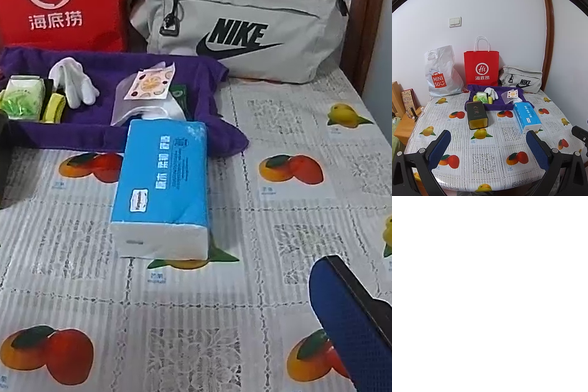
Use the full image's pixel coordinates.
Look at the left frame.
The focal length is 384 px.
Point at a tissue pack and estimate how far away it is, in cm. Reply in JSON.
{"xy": [163, 188], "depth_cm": 35.8}
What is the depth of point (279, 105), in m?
0.565
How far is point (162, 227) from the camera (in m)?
0.334
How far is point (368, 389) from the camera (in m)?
0.066
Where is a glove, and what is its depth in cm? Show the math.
Pixel: (74, 79)
Edge pixels: (57, 62), (85, 105)
Size in the image = sqrt((85 - 57)**2 + (105 - 62)**2) = 51 px
Physical size ~ 7.5 cm
Distance from the camera = focal length * physical size / size in the image = 384 * 7.5 / 51 = 56.5 cm
